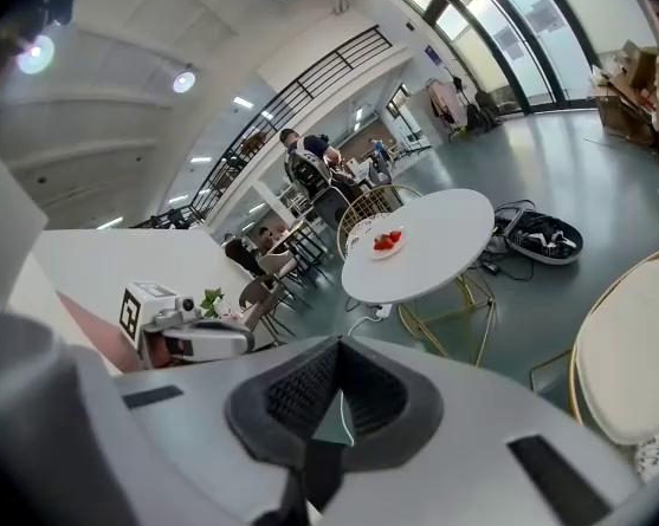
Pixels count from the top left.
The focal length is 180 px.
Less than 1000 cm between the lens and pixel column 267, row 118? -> yes
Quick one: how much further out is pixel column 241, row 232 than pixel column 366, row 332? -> around 408 cm
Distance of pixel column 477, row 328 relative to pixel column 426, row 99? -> around 522 cm
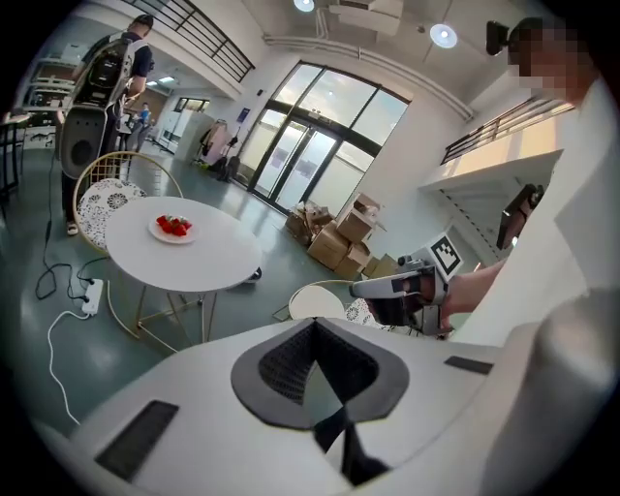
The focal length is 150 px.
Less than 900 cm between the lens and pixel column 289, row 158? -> yes
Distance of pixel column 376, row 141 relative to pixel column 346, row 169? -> around 105 cm
